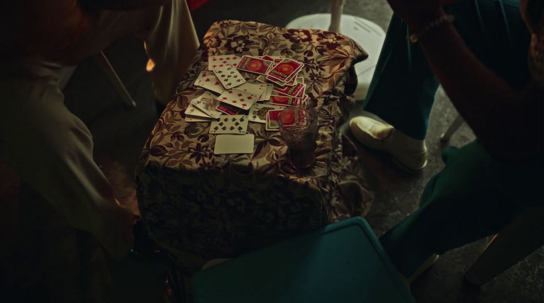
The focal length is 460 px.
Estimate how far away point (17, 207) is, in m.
1.398
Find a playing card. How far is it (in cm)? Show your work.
Pixel: (234, 144)
Edges: (215, 145), (254, 141)
Apparent size = sqrt((254 - 215)^2 + (145 - 141)^2) = 39 px
Physical size: about 8.0 cm
Distance from the camera = focal length * physical size / apparent size = 460 * 8.0 / 39 = 94.4 cm
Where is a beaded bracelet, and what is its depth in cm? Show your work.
Pixel: (431, 27)
Edges: (409, 39), (453, 15)
Apparent size = sqrt((453 - 409)^2 + (39 - 15)^2) = 50 px
Physical size: about 8.9 cm
Distance from the camera = focal length * physical size / apparent size = 460 * 8.9 / 50 = 81.9 cm
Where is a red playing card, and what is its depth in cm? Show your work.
Pixel: (285, 69)
Edges: (269, 75), (302, 63)
Apparent size = sqrt((302 - 269)^2 + (75 - 63)^2) = 35 px
Physical size: about 8.2 cm
Distance from the camera = focal length * physical size / apparent size = 460 * 8.2 / 35 = 107.8 cm
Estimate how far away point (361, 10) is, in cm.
196.3
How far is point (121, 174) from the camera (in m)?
1.457
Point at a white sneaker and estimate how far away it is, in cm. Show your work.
Pixel: (390, 143)
Edges: (350, 120), (426, 163)
Apparent size = sqrt((426 - 350)^2 + (163 - 120)^2) = 87 px
Physical size: about 26.9 cm
Distance from the camera = focal length * physical size / apparent size = 460 * 26.9 / 87 = 142.2 cm
